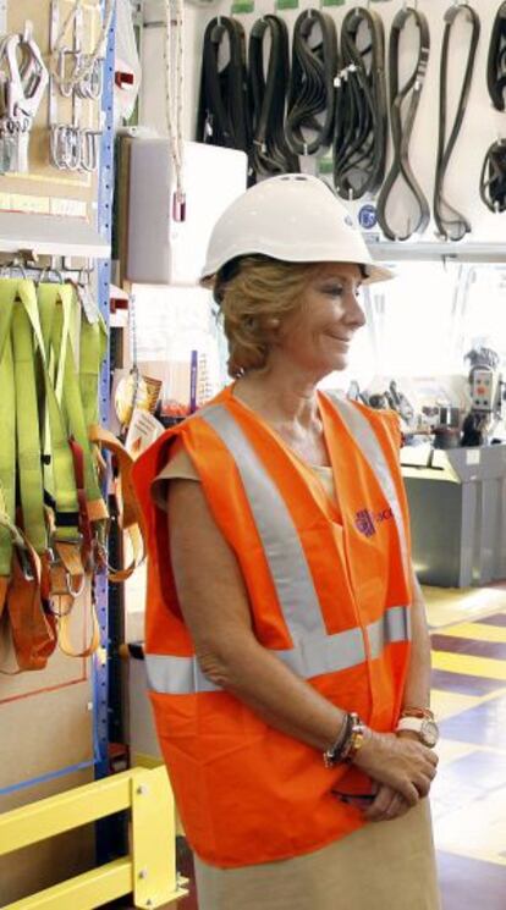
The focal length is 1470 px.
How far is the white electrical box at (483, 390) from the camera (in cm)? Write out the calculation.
Endpoints: (487, 368), (482, 411)
Real size ≈ 26.7 cm
Apparent size = √((487 − 482)² + (411 − 368)²) = 43 px
Distance from the camera = focal length × real size / apparent size = 1470 × 26.7 / 43 = 912.8 cm
